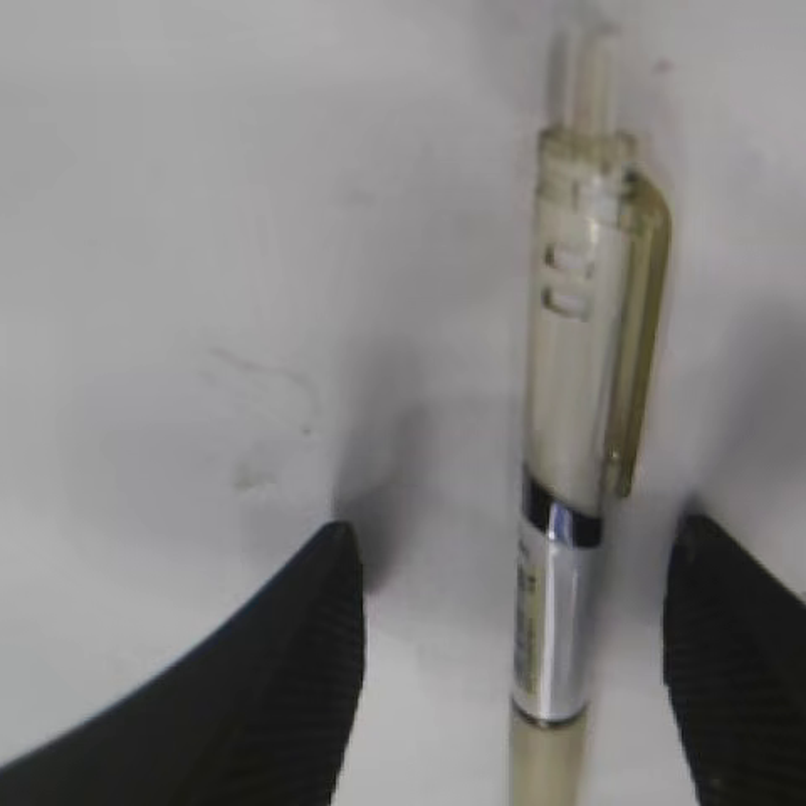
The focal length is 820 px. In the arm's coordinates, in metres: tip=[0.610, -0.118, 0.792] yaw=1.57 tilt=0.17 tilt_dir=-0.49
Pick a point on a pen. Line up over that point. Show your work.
Pen: pixel (568, 506)
Where the gripper would land: (509, 544)
Offset right in the image ~ 0.007 m
Offset up in the image ~ 0.017 m
Image right, in the arm's axes = (cos(yaw), sin(yaw)) = (cos(1.57), sin(1.57)) = (0.001, 1.000)
Image up, in the arm's axes = (-sin(yaw), cos(yaw)) = (-1.000, 0.001)
Move = offset right * image right + offset up * image up = 0.007 * (0.001, 1.000) + 0.017 * (-1.000, 0.001) = (-0.017, 0.007) m
New position = tip + move = (0.610, -0.118) + (-0.017, 0.007) = (0.593, -0.111) m
Distance to move = sqrt((-0.017)**2 + 0.007**2) = 0.018 m
Lined up before moving (within 0.02 m)? 0.018 < 0.02, so yes
